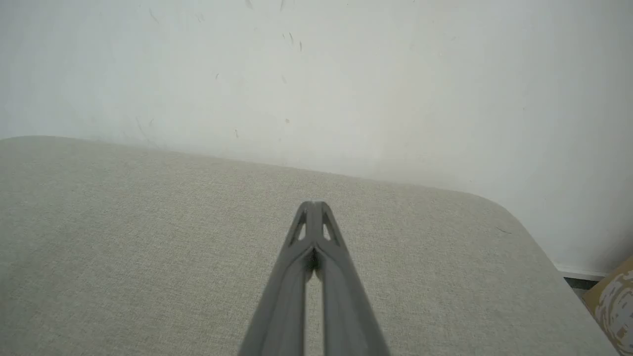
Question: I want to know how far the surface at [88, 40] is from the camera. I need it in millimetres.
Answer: Close to 511mm.

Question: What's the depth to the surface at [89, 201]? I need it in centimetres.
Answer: 31.6cm, roughly.

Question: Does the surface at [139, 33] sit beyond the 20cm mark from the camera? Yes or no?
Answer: yes

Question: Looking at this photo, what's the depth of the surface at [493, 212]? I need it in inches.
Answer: It's roughly 16.0in from the lens.

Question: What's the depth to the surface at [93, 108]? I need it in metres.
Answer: Depth: 0.609m.

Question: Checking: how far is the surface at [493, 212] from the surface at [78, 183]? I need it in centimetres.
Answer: It's about 65.6cm.

